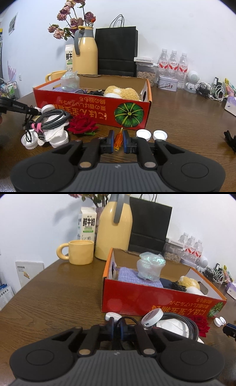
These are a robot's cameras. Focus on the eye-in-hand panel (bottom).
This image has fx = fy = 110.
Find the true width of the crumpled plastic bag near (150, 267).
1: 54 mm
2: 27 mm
1: 54 mm
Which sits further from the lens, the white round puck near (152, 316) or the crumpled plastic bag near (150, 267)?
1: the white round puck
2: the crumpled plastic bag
2: the crumpled plastic bag
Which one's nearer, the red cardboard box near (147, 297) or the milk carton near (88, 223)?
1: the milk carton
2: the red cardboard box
2: the red cardboard box
